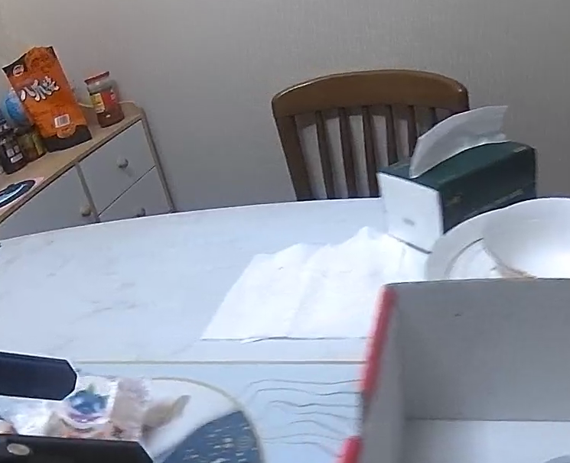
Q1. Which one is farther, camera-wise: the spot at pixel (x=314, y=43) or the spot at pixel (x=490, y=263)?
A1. the spot at pixel (x=314, y=43)

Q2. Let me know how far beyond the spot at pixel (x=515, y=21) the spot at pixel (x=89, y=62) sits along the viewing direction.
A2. 0.326 meters

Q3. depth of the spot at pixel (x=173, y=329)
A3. 0.522 meters

